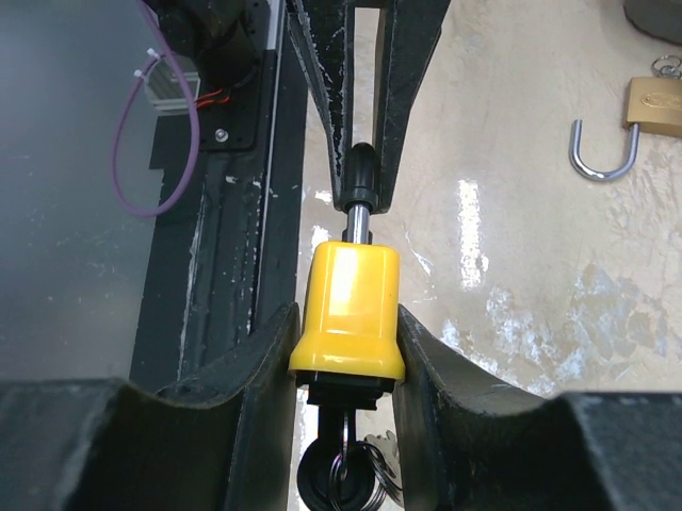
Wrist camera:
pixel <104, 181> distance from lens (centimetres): 45
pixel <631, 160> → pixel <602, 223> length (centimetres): 7
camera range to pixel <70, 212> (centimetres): 44
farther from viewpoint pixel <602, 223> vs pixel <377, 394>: pixel <602, 223>
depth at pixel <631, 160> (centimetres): 38
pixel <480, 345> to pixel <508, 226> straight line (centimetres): 11
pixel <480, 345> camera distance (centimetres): 36
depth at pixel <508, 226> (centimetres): 38
